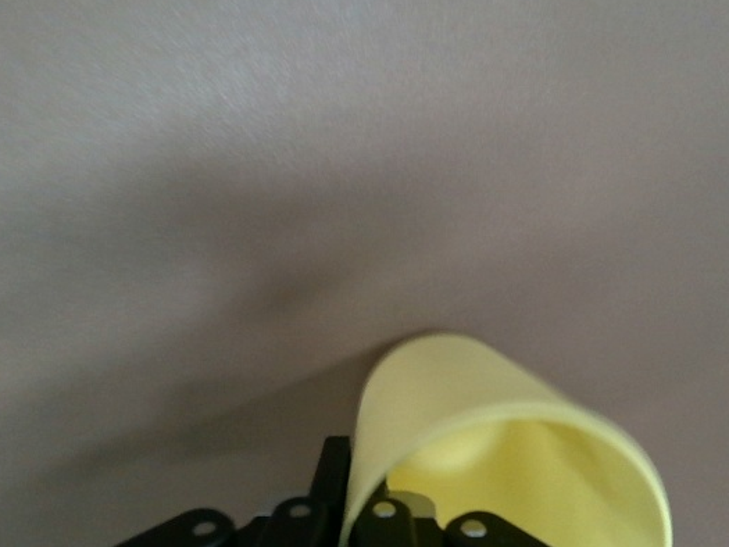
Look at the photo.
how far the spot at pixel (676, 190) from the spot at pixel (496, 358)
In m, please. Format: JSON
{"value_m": 0.098}
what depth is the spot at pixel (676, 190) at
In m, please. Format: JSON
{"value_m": 0.198}
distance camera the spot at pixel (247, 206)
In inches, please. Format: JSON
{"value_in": 6.7}
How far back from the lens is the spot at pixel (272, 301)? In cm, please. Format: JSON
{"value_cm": 18.0}
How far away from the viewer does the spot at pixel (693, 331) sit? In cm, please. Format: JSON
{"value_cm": 21.7}
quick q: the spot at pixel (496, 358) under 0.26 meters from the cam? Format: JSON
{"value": true}
